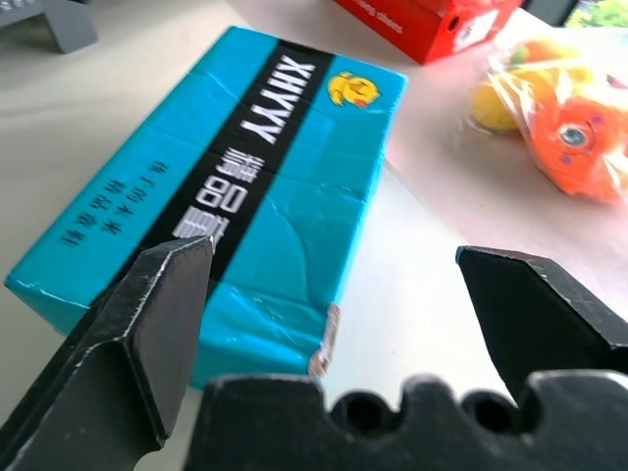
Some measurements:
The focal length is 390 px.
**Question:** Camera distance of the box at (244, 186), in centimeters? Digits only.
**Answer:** 16.1

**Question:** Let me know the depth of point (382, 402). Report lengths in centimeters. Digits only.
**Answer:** 5.4

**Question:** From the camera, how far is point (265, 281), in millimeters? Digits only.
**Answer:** 137

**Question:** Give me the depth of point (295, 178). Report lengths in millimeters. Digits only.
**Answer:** 168

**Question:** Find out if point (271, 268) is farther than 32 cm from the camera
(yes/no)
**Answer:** No.

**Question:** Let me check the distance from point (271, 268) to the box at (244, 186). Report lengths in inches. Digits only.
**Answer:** 1.6

